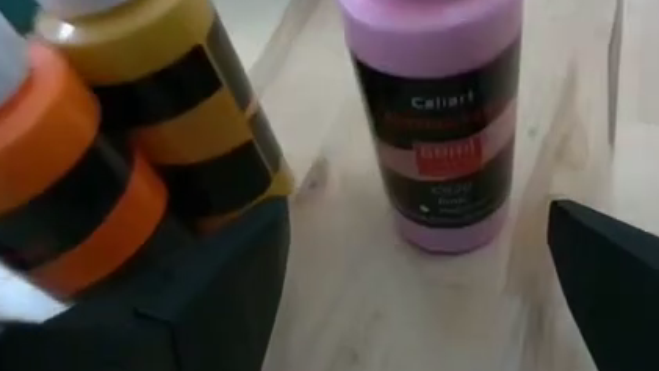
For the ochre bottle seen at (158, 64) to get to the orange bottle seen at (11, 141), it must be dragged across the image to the left.
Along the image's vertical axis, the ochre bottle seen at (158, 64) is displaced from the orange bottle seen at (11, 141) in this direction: up.
